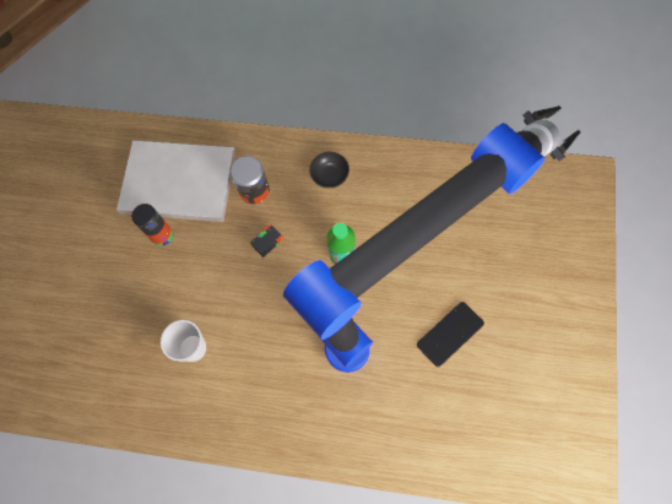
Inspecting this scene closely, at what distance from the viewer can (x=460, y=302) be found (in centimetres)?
132.8

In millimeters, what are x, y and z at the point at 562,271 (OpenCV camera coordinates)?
(497, 43, 1347)

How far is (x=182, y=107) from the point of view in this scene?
228.8 centimetres

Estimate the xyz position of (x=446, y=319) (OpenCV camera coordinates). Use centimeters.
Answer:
(23.9, 14.5, 131.5)

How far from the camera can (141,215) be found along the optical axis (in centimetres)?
129.0

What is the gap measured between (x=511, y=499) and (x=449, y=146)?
0.786m

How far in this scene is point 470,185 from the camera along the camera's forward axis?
2.856 feet

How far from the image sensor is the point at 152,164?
145.1 centimetres

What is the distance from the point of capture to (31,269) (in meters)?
1.405

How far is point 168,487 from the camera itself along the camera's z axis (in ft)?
6.070

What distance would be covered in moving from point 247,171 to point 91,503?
120.6cm

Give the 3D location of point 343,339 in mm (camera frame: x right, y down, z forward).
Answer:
(13, 145, 1011)

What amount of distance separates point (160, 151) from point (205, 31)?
113.0cm

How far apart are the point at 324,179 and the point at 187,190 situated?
324 millimetres

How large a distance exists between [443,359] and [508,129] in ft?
1.840

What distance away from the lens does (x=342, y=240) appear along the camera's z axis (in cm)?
125.1

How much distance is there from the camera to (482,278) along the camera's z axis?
135.0cm
